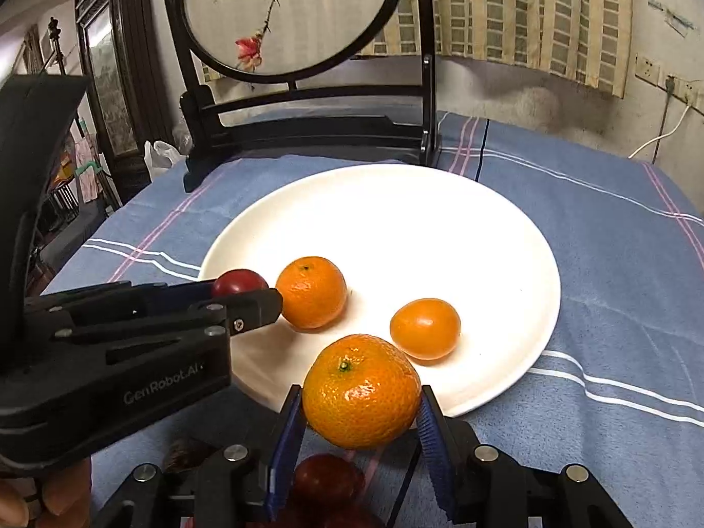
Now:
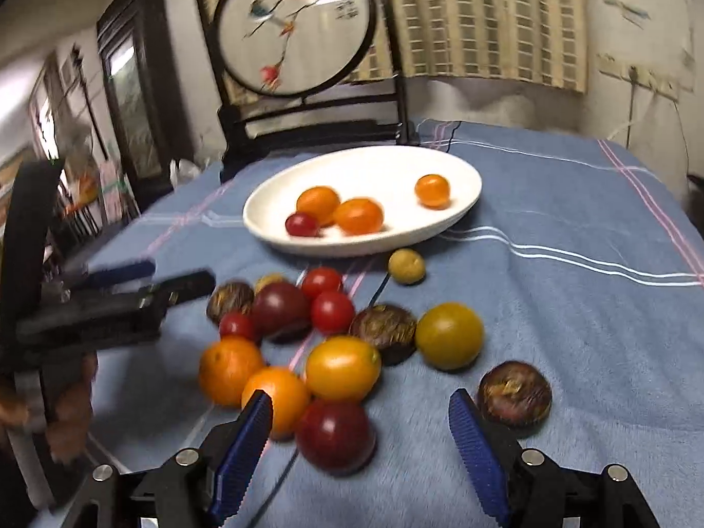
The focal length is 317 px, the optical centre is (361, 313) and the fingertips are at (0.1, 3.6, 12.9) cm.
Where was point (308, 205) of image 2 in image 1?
[296, 301]
